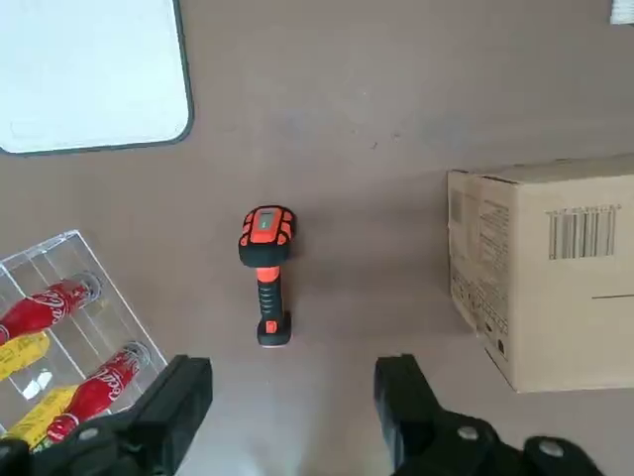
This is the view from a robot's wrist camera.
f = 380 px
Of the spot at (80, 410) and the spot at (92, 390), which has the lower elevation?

The spot at (92, 390).

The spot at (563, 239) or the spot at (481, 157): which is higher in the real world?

The spot at (563, 239).

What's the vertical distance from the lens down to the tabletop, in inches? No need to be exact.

22 inches.

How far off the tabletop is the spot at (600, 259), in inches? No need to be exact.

9 inches.

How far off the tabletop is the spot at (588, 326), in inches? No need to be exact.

9 inches.

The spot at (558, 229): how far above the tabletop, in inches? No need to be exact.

9 inches.

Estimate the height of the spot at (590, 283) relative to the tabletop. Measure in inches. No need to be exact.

9 inches.

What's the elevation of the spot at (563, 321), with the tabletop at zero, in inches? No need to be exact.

9 inches.

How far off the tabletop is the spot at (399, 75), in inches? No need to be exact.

0 inches.

